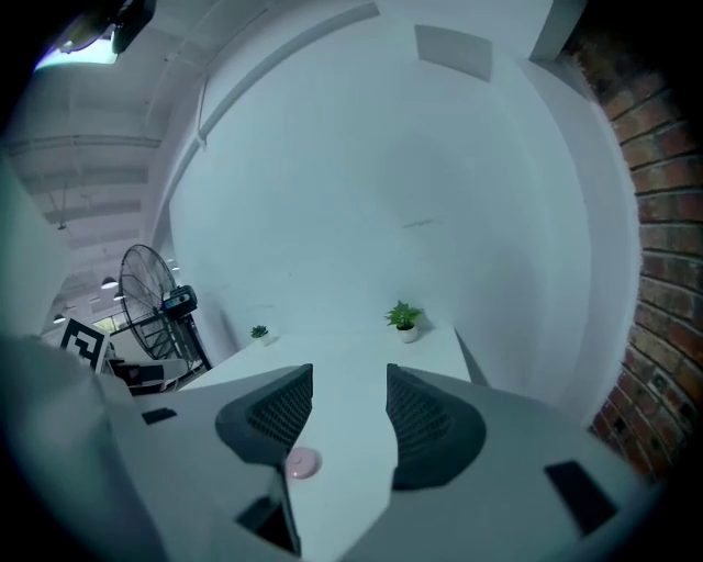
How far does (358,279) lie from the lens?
504mm

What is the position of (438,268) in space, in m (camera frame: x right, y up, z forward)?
(0.230, 0.044, 0.408)

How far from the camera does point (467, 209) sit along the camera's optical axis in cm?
34.5

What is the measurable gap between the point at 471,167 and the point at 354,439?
62.0cm

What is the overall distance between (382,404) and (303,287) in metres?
0.458

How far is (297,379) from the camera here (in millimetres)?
81

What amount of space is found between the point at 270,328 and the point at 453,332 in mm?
743

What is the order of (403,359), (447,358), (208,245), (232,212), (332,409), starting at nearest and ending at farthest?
(332,409) < (447,358) < (403,359) < (232,212) < (208,245)

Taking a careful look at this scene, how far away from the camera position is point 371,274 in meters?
0.485

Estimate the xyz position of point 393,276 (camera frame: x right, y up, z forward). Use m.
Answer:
(0.120, 0.025, 0.461)

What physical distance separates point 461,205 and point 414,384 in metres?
0.446

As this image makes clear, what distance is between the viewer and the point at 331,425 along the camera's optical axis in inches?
9.06

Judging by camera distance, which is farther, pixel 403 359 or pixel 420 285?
pixel 420 285

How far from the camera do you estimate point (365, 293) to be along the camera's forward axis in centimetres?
50.7

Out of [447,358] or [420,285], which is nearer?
[447,358]

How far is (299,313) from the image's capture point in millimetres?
633

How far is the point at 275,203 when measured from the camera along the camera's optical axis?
21.94 inches

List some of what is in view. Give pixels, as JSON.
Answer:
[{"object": "tape measure", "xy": [302, 464]}]
